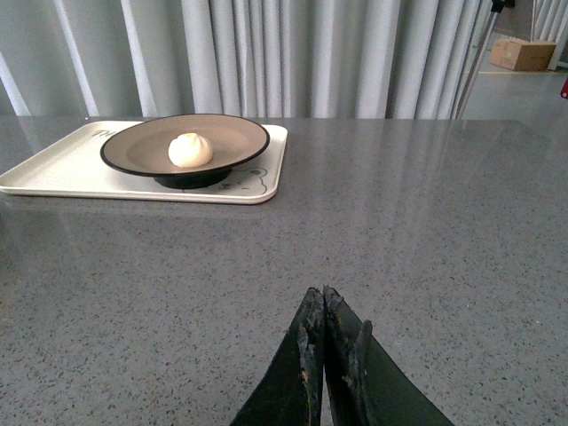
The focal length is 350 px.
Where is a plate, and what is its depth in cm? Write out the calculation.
Position in the image: (137, 151)
Edge pixels: (101, 156), (265, 147)
Size in pixels = sqrt((265 - 101)**2 + (156 - 147)**2) = 164 px
Actual size ~ 20.7 cm
Depth = focal length * actual size / size in pixels = 350 * 20.7 / 164 = 44.2 cm
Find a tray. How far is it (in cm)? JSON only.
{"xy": [69, 169], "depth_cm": 51.5}
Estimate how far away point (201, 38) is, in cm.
64.6
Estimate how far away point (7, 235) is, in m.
0.38
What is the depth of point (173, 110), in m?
0.74
